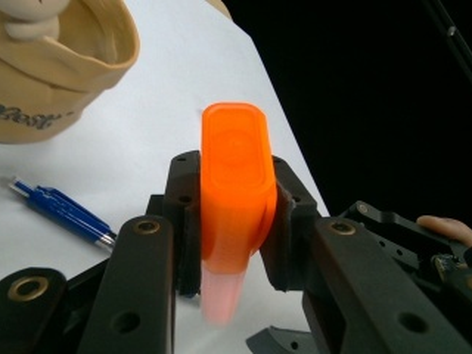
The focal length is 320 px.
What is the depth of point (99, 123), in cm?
22.8
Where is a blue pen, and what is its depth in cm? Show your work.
Position in the image: (49, 202)
Opposite edges: (58, 221), (70, 200)
Span in the image = √((70 − 58)² + (221 − 200)²) = 24 px
Physical span ≈ 1.3 cm
Distance from the camera = focal length × physical span ÷ span in the image = 320 × 1.3 ÷ 24 = 17.3 cm
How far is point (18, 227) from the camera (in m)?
0.158
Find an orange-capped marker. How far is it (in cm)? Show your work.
Position in the image: (238, 180)
Opposite edges: (201, 213), (273, 213)
Span in the image = 273 − 201 = 72 px
Physical span ≈ 2.0 cm
Distance from the camera = focal length × physical span ÷ span in the image = 320 × 2.0 ÷ 72 = 8.9 cm
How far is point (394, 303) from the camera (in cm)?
5.3
